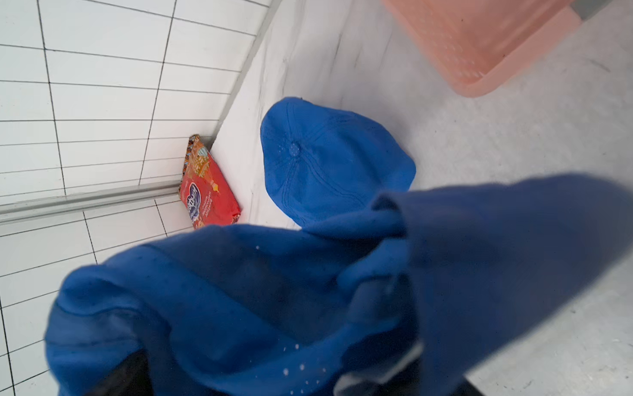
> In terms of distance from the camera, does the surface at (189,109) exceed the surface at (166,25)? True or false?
True.
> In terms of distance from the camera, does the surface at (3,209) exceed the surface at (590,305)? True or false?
True.
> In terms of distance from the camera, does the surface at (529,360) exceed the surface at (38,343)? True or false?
False.
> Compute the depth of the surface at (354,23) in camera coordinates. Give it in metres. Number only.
0.362
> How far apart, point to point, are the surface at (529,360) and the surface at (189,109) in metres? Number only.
0.638
